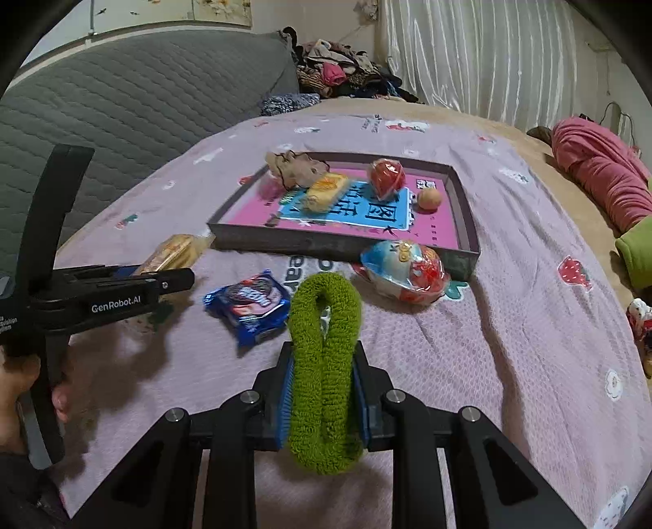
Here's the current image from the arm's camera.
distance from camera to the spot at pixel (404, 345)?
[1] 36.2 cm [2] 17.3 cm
[2]

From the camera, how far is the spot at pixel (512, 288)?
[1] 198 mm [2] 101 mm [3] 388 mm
[1]

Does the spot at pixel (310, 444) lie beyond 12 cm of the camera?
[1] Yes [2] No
[2]

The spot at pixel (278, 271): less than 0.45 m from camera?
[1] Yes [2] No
[1]

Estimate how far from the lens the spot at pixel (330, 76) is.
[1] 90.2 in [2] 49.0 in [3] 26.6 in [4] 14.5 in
[2]

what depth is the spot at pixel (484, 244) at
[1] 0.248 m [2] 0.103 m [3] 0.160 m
[1]

